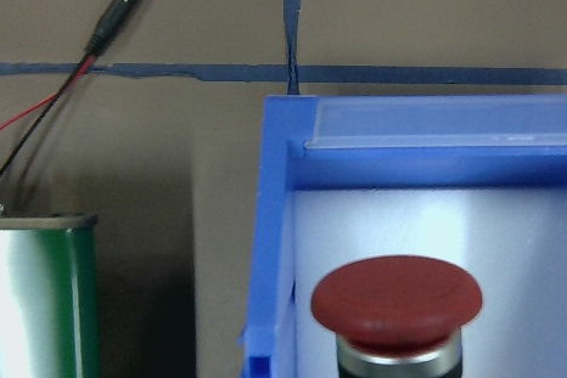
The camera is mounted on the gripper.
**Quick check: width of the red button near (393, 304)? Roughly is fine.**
Around 4 centimetres across.

